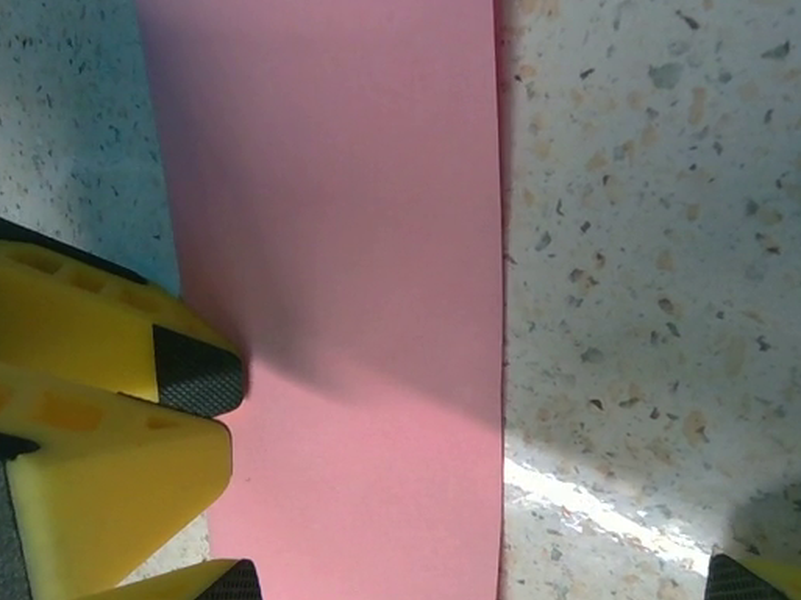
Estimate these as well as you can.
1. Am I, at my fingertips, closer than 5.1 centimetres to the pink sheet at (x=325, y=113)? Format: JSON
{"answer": false}
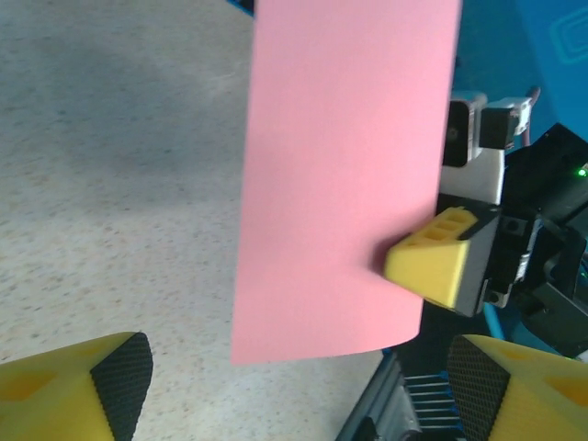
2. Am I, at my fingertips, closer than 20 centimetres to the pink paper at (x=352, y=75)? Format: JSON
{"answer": true}
